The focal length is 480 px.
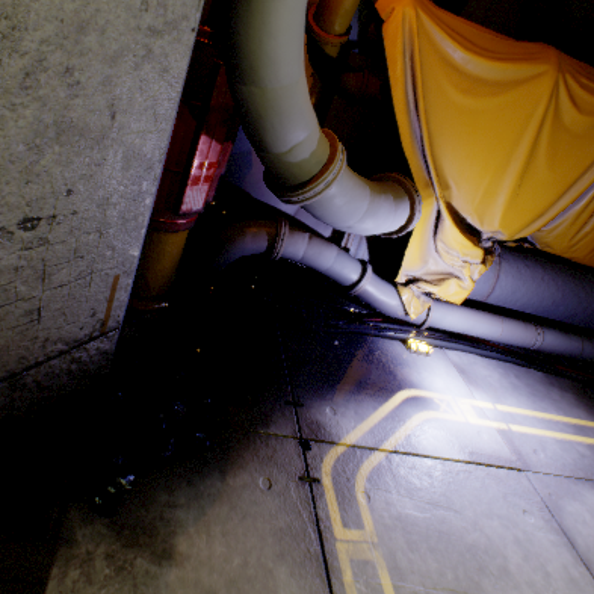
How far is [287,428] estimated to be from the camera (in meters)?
2.79

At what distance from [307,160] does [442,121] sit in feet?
5.42

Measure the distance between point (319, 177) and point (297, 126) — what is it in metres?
0.32

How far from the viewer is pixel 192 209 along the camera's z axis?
9.57 ft

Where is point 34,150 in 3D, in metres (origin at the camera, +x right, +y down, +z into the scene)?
(-0.82, -0.46, 1.44)

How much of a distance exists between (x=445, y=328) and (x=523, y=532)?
177 centimetres

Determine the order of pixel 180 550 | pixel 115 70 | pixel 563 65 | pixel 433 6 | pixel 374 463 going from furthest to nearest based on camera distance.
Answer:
1. pixel 563 65
2. pixel 433 6
3. pixel 374 463
4. pixel 180 550
5. pixel 115 70

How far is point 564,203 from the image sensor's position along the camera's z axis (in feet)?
13.8

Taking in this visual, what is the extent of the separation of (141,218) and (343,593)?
5.76 ft

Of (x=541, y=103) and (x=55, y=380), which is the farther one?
(x=541, y=103)

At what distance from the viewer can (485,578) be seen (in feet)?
8.05

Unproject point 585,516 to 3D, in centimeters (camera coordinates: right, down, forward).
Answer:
(170, 126, 307)

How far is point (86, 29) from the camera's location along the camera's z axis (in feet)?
4.45

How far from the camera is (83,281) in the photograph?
1991mm

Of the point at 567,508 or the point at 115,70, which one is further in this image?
the point at 567,508

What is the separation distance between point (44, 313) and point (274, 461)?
132 cm

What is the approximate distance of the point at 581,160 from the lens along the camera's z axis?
158 inches

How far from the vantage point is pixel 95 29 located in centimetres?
138

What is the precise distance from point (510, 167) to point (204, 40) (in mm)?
2724

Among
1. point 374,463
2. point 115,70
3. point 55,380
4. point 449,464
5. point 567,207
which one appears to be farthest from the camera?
point 567,207

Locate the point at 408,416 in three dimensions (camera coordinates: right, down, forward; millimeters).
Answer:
(719, 740, 3260)

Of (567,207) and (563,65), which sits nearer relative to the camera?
(563,65)

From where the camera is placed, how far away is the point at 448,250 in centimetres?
398
